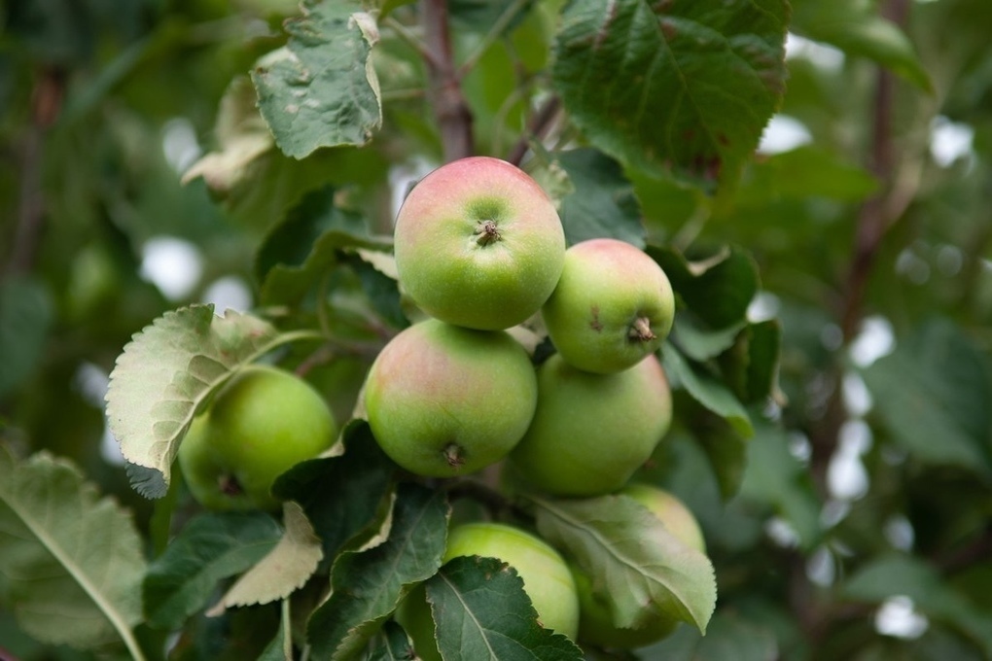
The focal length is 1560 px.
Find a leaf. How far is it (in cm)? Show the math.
Position in the image: (176, 383)
Edge pixels: (124, 456), (228, 311)
Apparent span = √((228 − 124)² + (456 − 311)²) = 178 px
Real span ≈ 6.3 cm
Distance = focal length × real span / apparent span = 1560 × 6.3 / 178 = 55.2 cm
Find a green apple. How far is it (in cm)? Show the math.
Position in the image: (449, 399)
Edge pixels: (366, 414), (535, 383)
Apparent span = √((535 − 366)² + (414 − 383)²) = 172 px
Real span ≈ 5.9 cm
Distance = focal length × real span / apparent span = 1560 × 5.9 / 172 = 53.5 cm
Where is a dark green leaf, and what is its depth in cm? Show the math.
Position in the image: (204, 563)
Edge pixels: (145, 609), (266, 514)
Apparent span = √((266 − 145)² + (609 − 514)²) = 154 px
Real span ≈ 5.9 cm
Distance = focal length × real span / apparent span = 1560 × 5.9 / 154 = 59.8 cm
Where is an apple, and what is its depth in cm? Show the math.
Position in the image: (479, 244)
Edge pixels: (434, 170), (525, 319)
Apparent span = √((525 − 434)² + (319 − 170)²) = 175 px
Real span ≈ 5.9 cm
Distance = focal length × real span / apparent span = 1560 × 5.9 / 175 = 52.6 cm
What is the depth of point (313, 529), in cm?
56.9
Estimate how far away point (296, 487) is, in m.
0.57
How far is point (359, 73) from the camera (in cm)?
55.8
